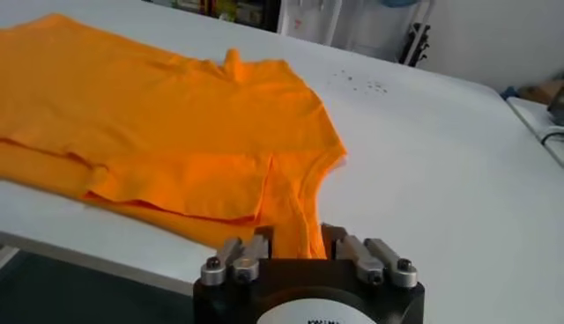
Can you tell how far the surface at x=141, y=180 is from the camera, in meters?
0.283 m
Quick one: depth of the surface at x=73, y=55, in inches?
17.4 in
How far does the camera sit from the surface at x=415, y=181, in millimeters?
363 mm
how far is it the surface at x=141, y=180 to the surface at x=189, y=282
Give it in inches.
4.6 in
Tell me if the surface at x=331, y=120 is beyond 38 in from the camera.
no
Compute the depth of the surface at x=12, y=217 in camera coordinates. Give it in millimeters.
235 mm
